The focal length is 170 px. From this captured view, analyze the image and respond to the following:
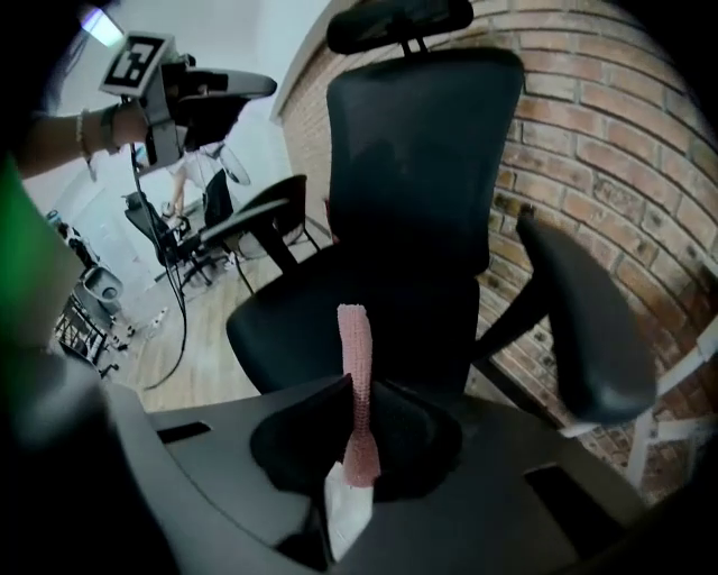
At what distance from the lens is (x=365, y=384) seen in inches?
3.96

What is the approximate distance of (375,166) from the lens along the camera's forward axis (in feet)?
1.285

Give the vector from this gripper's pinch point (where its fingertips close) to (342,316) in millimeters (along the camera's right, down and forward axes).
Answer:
(-6, -36, 0)

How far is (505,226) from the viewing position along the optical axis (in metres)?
0.343

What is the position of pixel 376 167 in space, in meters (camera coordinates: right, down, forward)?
(0.037, -0.322, 0.392)

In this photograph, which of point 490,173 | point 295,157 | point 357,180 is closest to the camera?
point 490,173

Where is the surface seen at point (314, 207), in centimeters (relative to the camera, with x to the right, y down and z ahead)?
(-51.8, -89.0, 169.5)

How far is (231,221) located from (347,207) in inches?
12.34

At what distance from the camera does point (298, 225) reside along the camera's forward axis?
33.81 inches

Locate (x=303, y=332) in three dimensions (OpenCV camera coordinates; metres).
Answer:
(-0.113, 0.085, 0.309)

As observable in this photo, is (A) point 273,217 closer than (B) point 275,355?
No

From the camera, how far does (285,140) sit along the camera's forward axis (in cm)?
169.6

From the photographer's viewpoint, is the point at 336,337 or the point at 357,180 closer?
the point at 336,337

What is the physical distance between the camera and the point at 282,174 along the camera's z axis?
6.690ft

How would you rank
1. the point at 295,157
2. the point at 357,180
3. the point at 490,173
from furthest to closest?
1. the point at 295,157
2. the point at 357,180
3. the point at 490,173

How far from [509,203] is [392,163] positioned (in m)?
0.310

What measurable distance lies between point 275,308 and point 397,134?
50.9 cm

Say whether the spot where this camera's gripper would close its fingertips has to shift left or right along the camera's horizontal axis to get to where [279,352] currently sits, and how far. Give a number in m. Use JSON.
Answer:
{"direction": "left", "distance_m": 0.147}

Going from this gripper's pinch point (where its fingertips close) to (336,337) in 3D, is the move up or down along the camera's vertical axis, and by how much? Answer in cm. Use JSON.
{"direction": "down", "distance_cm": 3.5}

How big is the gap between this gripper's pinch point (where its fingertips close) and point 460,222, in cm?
37.3

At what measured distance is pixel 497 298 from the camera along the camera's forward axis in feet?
1.460

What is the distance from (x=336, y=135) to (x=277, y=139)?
7.551 ft

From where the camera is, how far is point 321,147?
3.276 feet

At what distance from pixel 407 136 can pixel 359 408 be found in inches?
19.89

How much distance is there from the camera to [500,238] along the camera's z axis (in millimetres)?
368

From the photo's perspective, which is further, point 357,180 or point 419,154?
point 357,180

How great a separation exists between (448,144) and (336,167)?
1.064 ft
